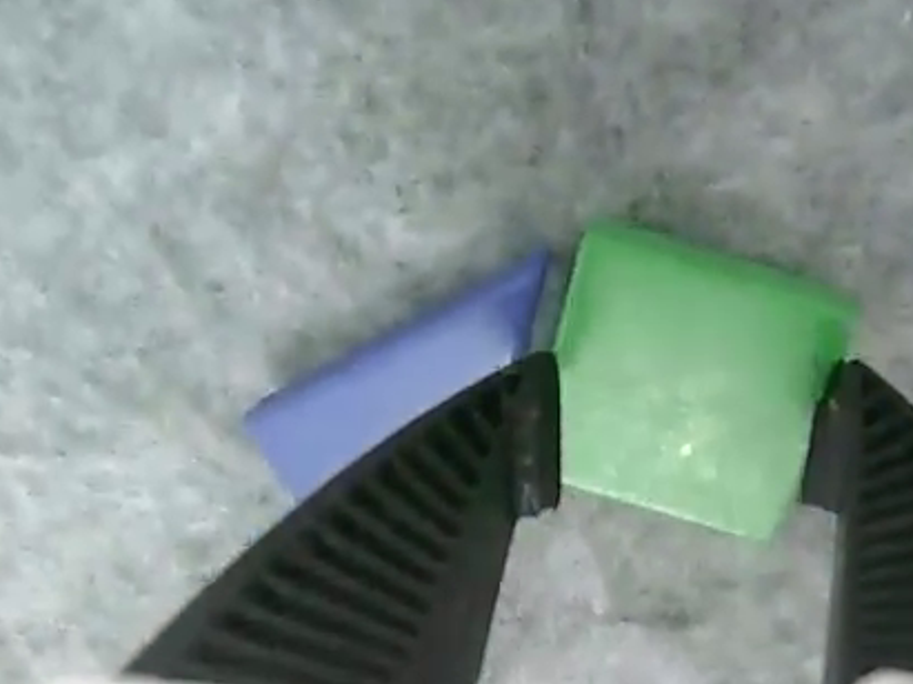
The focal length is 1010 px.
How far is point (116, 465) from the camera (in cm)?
15.6
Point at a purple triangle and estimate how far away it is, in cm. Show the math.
Pixel: (318, 425)
Endpoints: (268, 458), (544, 279)
Span in the image = sqrt((544 - 268)^2 + (458 - 279)^2) = 329 px
Physical span ≈ 4.8 cm
Depth = focal length * physical span / span in the image = 1010 * 4.8 / 329 = 14.7 cm
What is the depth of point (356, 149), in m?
0.135
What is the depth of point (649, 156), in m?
0.130
